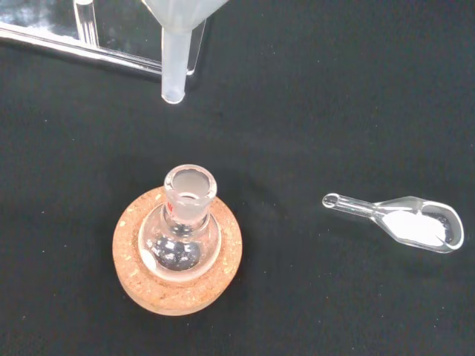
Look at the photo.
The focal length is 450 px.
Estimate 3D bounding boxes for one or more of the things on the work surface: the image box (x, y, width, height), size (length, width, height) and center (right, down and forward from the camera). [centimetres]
- glass weighing scoop: [322, 193, 142, 60], [10.7, 3.2, 1.7], [11.6, 3.1, 33.7] cm

